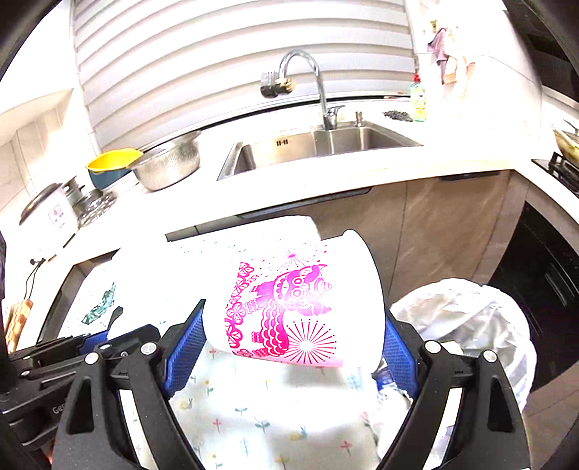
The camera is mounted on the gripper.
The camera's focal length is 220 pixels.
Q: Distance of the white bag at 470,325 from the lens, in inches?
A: I'd estimate 10 inches.
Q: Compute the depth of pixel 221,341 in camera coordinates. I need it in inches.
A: The camera is 4 inches from pixel 221,341.
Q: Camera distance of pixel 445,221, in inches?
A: 22 inches from the camera.
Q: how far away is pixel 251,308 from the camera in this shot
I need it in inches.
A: Approximately 4 inches.
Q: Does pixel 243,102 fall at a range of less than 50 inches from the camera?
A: yes
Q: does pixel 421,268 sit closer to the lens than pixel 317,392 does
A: no
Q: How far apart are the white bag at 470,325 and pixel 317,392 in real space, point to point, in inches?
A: Roughly 10 inches.
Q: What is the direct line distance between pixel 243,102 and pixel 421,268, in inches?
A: It's about 38 inches.
